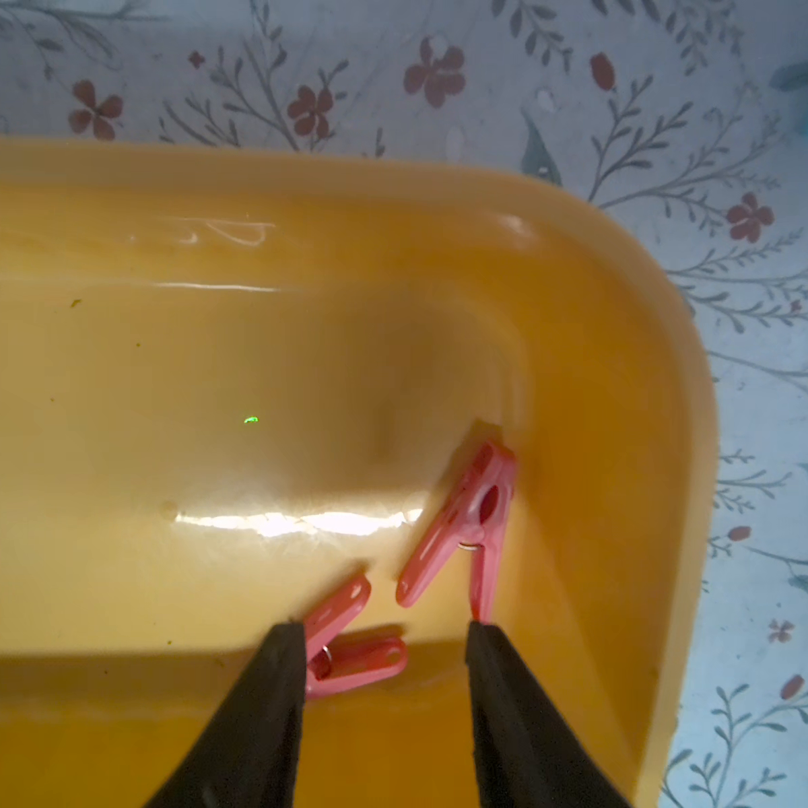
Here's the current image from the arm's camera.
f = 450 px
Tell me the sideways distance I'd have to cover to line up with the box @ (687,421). Right 2.1 in
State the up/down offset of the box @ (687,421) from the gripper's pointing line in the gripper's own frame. Up 1.9 in
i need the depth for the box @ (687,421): Approximately 3.2 in
